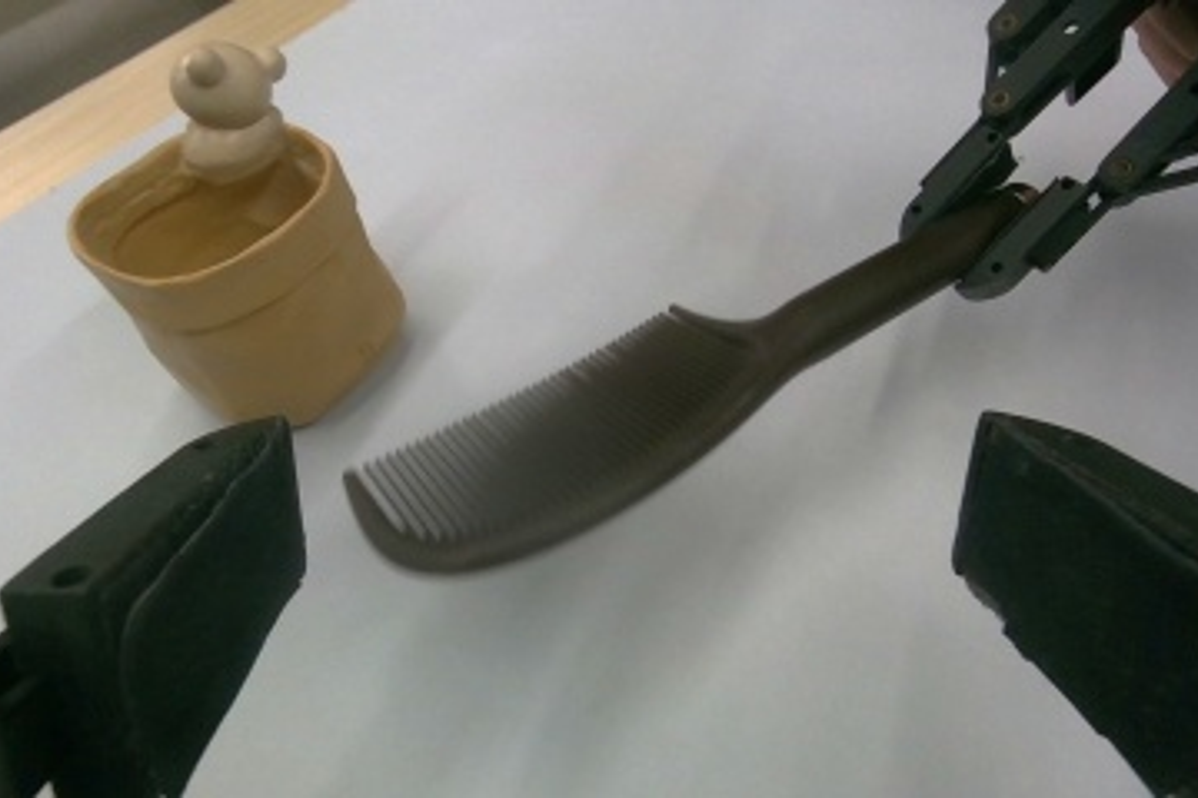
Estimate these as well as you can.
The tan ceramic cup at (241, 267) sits 19.3 cm from the camera.
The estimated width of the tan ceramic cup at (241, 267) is 7.4 cm.
